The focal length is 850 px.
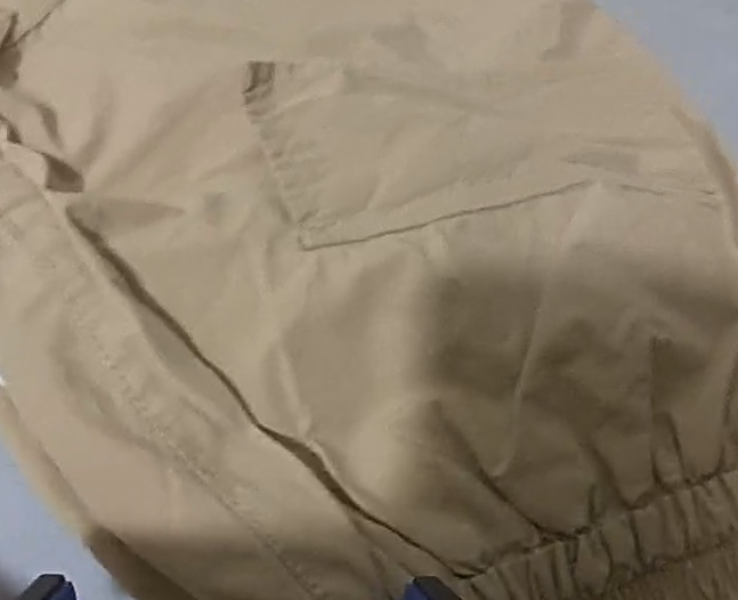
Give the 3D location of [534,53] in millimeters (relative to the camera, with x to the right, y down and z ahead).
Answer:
(60, -88, 290)

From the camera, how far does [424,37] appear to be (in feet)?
0.963

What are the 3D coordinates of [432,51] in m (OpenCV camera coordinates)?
(0.024, -0.086, 0.285)

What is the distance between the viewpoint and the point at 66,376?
0.187 metres

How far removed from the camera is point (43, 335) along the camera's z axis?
0.191m

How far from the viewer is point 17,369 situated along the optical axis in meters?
0.189

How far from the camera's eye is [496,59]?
0.284 metres

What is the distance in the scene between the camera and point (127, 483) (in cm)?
17.8

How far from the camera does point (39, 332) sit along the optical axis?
0.628ft

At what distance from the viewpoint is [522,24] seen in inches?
11.89

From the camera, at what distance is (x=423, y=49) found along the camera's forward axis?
0.287 m
